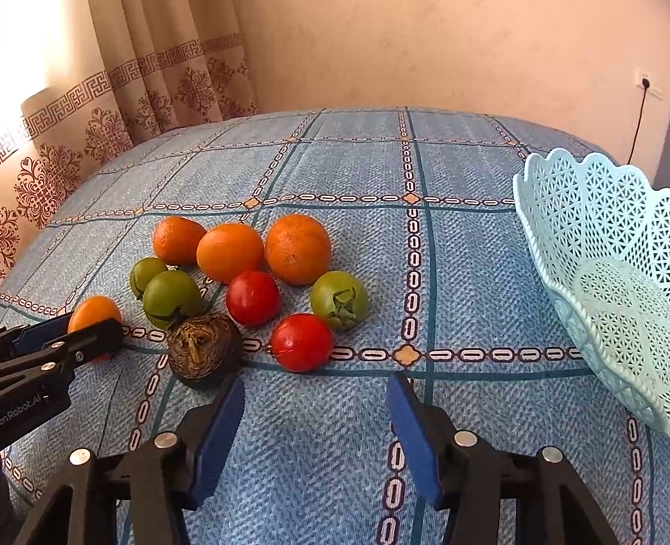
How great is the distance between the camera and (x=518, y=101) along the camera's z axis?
83.3 cm

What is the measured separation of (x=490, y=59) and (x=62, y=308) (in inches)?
47.58

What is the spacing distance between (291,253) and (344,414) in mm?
85

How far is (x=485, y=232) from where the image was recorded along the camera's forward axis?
19.9cm

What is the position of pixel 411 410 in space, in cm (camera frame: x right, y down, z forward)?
(2.4, 4.1, 8.6)

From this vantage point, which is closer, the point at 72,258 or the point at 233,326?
the point at 233,326

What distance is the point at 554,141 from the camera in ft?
1.022

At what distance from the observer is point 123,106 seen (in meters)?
0.486

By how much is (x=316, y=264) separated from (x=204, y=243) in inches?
2.74

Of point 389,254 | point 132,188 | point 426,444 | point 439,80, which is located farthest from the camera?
point 439,80

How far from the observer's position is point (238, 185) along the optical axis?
0.907 ft

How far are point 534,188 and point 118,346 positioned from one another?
270mm

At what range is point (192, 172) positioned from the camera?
30.3 cm

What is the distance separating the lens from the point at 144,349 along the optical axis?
158mm

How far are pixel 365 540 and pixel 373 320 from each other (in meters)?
0.107

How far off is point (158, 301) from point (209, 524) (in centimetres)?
11.7

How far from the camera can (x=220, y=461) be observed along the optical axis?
0.074 meters

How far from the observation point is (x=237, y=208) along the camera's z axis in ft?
0.821

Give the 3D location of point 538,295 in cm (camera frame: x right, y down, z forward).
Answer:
(12.1, 1.1, 15.5)

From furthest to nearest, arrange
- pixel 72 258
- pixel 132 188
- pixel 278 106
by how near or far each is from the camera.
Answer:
pixel 278 106, pixel 132 188, pixel 72 258

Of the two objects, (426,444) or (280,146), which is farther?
(280,146)

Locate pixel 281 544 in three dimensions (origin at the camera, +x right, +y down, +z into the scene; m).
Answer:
(-0.019, 0.105, 0.085)
